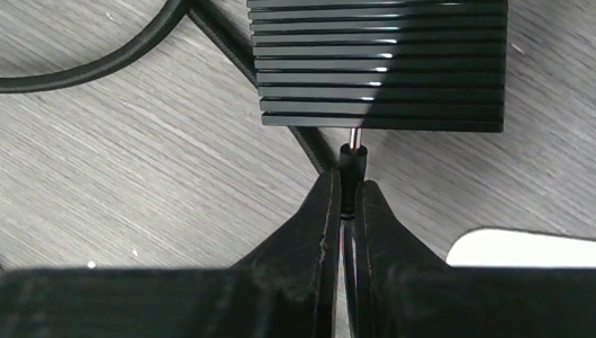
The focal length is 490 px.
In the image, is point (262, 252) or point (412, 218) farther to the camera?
point (412, 218)

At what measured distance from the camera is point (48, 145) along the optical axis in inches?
8.46

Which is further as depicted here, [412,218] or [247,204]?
[247,204]

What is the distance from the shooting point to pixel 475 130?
112 millimetres

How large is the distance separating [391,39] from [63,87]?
135mm

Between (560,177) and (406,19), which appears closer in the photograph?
(406,19)

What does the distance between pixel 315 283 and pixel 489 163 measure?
0.097m

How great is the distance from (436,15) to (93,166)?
160 millimetres

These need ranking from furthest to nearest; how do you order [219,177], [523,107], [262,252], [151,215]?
[151,215] > [219,177] > [523,107] > [262,252]

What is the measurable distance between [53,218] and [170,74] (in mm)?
102

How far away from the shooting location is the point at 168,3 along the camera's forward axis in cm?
15.4

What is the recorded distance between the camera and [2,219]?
24.8cm

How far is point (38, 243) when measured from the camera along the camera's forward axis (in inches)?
9.71

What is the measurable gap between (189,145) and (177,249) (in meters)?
0.051

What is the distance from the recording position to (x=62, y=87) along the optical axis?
0.621 ft

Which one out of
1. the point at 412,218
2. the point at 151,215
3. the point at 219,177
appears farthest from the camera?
the point at 151,215

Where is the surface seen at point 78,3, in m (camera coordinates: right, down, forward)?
(-0.077, -0.059, 0.178)

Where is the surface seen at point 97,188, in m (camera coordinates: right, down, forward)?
(-0.083, 0.008, 0.216)

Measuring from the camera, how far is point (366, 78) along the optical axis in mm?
114

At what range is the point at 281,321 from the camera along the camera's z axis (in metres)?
0.044

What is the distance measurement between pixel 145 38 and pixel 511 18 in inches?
4.48

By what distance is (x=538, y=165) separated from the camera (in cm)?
14.2

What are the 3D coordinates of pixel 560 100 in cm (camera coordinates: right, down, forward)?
(7.6, -1.9, 13.1)
